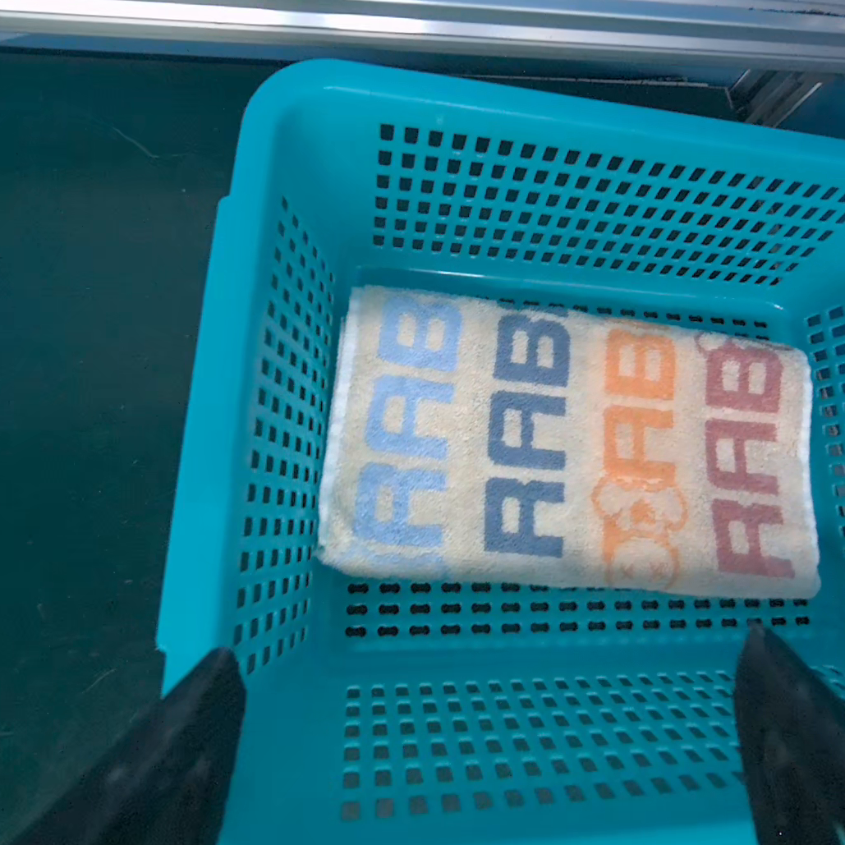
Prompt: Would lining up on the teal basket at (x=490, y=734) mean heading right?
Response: Yes

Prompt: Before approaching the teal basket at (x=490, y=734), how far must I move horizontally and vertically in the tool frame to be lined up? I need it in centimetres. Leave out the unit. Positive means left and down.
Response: (-1.2, 12.4)

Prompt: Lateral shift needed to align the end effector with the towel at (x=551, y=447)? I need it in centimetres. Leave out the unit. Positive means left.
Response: -4.8

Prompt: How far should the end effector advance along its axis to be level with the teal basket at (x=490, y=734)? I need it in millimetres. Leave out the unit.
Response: 67

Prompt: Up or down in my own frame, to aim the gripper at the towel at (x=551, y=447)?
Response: down

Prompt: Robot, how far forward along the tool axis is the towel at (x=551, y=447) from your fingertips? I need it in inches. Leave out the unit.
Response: 6.8

